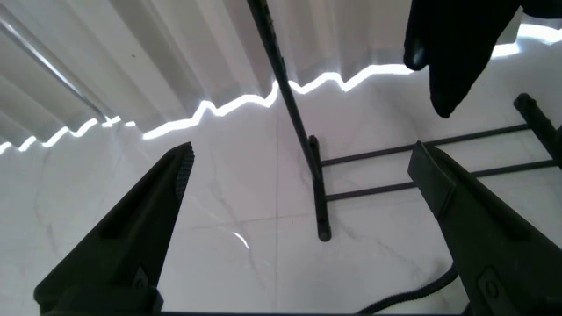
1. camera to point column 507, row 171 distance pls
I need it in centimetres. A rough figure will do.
81 cm
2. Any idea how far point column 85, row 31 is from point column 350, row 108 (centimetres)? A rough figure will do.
97 cm
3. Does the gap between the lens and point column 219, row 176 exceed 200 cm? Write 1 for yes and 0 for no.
0
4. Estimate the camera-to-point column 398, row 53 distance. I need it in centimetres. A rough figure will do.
103 cm
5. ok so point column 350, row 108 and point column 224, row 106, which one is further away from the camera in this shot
point column 224, row 106
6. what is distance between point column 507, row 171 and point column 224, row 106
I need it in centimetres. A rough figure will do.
102 cm
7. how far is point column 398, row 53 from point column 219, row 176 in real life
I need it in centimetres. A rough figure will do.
80 cm
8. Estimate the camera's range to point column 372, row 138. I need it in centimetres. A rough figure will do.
98 cm
